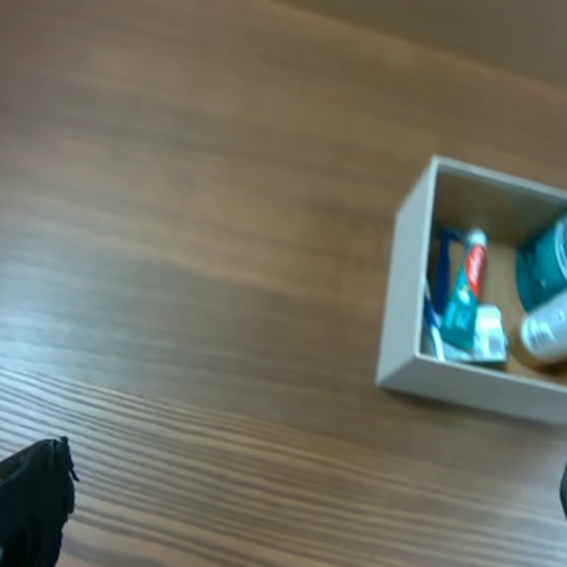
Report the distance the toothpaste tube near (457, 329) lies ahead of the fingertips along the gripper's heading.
32.4 centimetres.

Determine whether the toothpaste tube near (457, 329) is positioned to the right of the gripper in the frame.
Yes.

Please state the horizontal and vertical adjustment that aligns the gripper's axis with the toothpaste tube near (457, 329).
Right: 12.2 centimetres, down: 16.6 centimetres.

